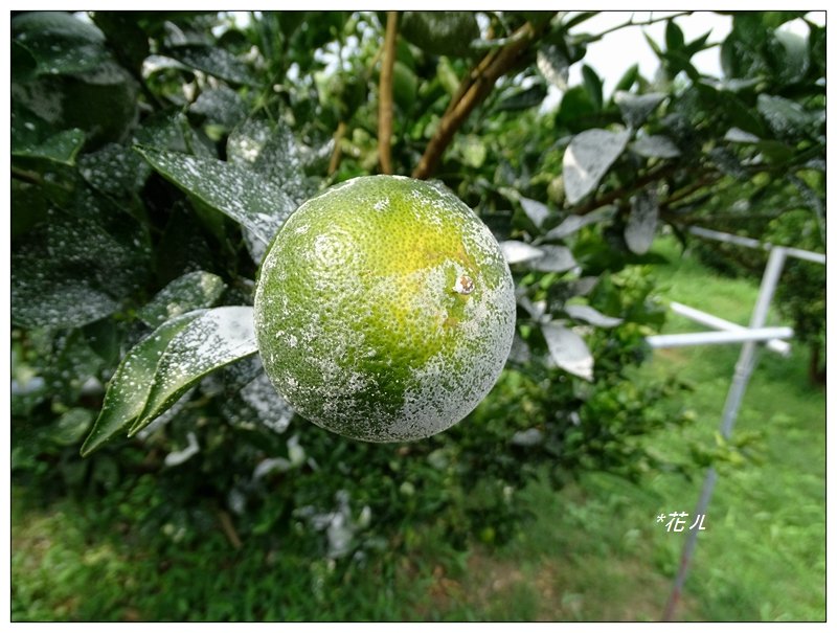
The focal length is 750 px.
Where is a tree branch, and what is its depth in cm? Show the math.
Pixel: (386, 93)
Edges: (382, 173), (390, 12)
Size in pixels = sqrt((390 - 382)^2 + (173 - 12)^2) = 161 px
Real size: about 11.9 cm
Distance from the camera = focal length * real size / size in pixels = 750 * 11.9 / 161 = 55.4 cm
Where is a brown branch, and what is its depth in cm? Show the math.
Pixel: (477, 93)
Edges: (412, 175), (546, 20)
Size in pixels = sqrt((546 - 412)^2 + (175 - 20)^2) = 205 px
Real size: about 13.8 cm
Distance from the camera = focal length * real size / size in pixels = 750 * 13.8 / 205 = 50.5 cm
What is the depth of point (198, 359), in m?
0.33
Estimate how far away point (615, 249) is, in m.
0.60
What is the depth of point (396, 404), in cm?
33.7
